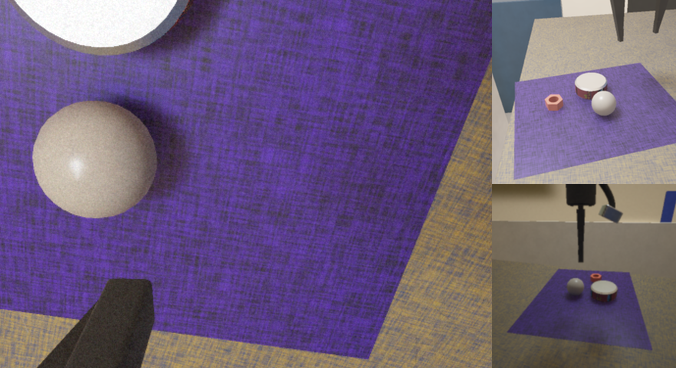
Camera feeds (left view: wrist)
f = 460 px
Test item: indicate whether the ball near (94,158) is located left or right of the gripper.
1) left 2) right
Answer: 1)
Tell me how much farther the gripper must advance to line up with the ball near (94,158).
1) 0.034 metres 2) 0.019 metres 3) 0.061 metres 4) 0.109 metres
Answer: 4)
